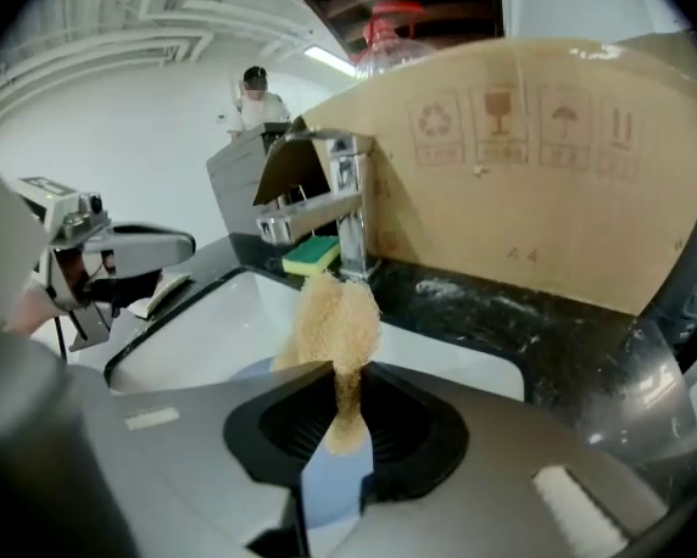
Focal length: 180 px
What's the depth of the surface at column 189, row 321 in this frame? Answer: ~25.4 centimeters
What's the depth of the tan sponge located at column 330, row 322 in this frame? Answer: ~10.3 centimeters
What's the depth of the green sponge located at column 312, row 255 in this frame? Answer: ~26.7 centimeters
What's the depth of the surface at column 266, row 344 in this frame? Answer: ~31.6 centimeters
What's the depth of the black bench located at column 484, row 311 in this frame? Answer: ~17.1 centimeters
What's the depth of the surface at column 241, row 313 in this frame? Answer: ~32.2 centimeters
